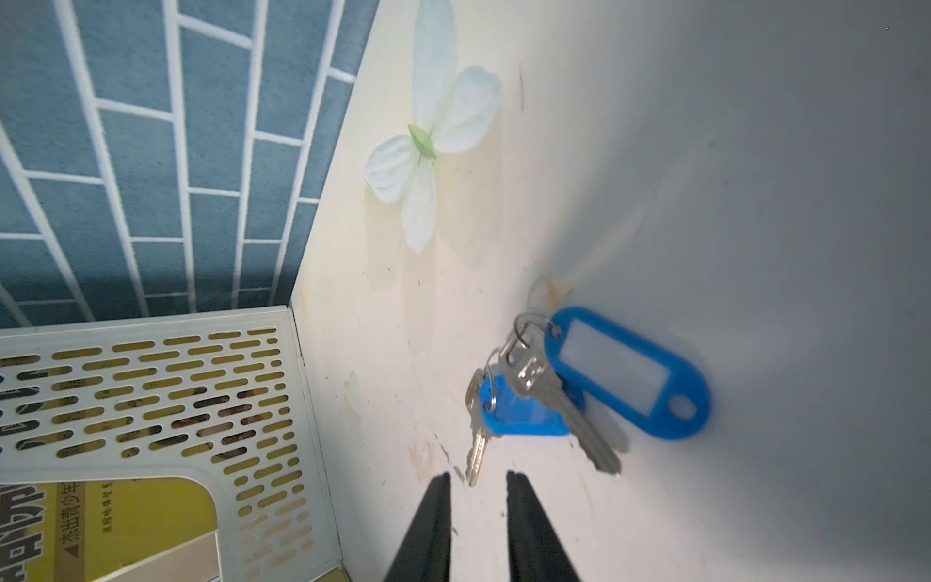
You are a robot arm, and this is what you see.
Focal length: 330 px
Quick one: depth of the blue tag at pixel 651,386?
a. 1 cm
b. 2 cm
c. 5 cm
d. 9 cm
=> d.
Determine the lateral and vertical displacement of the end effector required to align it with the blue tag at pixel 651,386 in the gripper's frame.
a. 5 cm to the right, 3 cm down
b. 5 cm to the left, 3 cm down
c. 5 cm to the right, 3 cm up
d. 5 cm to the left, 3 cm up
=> c.
